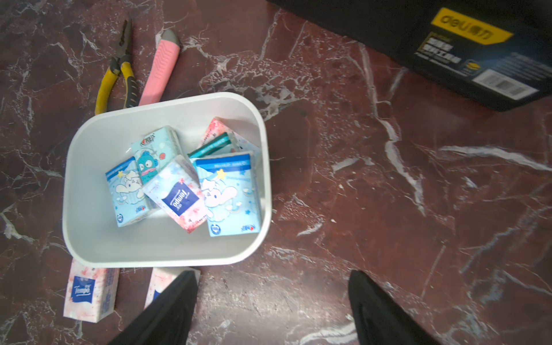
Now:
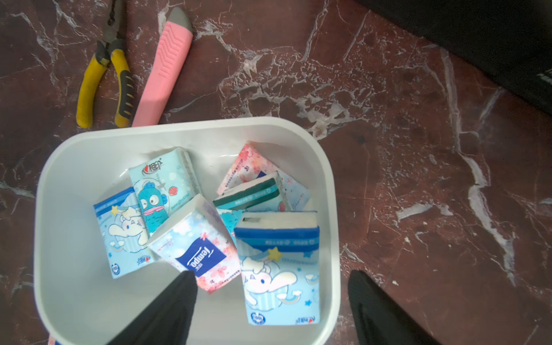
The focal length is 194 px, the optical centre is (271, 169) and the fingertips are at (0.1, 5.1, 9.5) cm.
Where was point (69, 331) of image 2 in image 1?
[88, 255]
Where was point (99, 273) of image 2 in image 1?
[108, 223]
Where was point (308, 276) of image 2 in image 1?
[245, 189]
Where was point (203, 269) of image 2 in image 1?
[183, 208]
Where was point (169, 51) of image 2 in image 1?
[162, 59]
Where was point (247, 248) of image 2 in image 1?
[203, 172]
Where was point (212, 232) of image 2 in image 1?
[187, 178]
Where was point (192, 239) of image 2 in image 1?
[173, 183]
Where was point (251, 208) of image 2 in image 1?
[211, 154]
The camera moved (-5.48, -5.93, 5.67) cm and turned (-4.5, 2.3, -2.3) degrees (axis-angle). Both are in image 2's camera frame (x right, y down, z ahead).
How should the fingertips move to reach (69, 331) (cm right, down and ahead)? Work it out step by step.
Match in image 1: (88, 255)
Lens distortion: small
Corrected for the turn = (88, 255) rotated by (4.5, -2.3, 2.3) degrees = (76, 233)
Disparity in y = 233 − 331 = -98 px
Pixels from centre = 233 − 169 = 64 px
Depth = (focal length × move down − pixels from centre × move ahead) ÷ disparity = (194 × (-5.93) − 64 × 5.67) ÷ (-98) = (-1150.42 − 362.88) ÷ (-98) = -1513.3 ÷ (-98) = 15.4 cm
Right of the camera ≈ -16.0 cm
Down from the camera ≈ 12.0 cm
Offset = (right, down, depth) − fingertips = (-16.0, 12.0, 15.4) − (0.1, 5.1, 9.5) = (-16.1, 6.9, 5.9) cm
Between the fingers? no
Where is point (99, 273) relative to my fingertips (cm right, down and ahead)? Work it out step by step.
Match in image 1: (108, 223)
Lens distortion: small
Corrected for the turn = (108, 223) rotated by (4.5, -2.3, 2.3) degrees = (96, 202)
Disparity in y = 202 − 273 = -71 px
Pixels from centre = 202 − 169 = 33 px
Depth = (focal length × move down − pixels from centre × move ahead) ÷ disparity = (194 × (-5.93) − 33 × 5.67) ÷ (-71) = (-1150.42 − 187.11) ÷ (-71) = -1337.53 ÷ (-71) = 18.8 cm
Right of the camera ≈ -16.7 cm
Down from the camera ≈ 9.4 cm
Offset = (right, down, depth) − fingertips = (-16.7, 9.4, 18.8) − (0.1, 5.1, 9.5) = (-16.8, 4.3, 9.3) cm
Between the fingers? no
